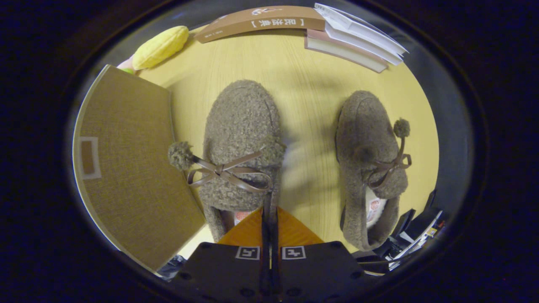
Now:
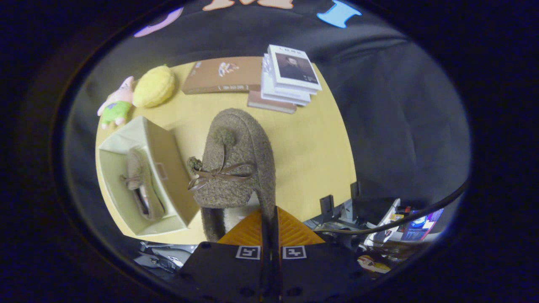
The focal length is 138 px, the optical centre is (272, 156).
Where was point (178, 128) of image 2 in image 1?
[181, 84]
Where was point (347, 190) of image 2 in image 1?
[424, 202]
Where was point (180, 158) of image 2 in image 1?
[173, 134]
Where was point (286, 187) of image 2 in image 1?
hidden
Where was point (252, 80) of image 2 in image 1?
[307, 16]
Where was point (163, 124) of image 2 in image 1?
[162, 84]
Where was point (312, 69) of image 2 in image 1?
out of view
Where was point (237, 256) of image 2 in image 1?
on the gripper
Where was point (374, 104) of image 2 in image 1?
out of view
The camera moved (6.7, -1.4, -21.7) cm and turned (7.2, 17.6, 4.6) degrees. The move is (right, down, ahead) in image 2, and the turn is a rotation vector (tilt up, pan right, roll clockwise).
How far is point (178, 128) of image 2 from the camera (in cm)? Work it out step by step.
Match in image 1: (181, 84)
Lens distortion: too large to triangulate
Depth by eye ≈ 34.9 cm
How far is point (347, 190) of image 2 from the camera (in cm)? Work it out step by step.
Match in image 1: (424, 202)
Lens distortion: too large to triangulate
Depth by eye ≈ 49.0 cm
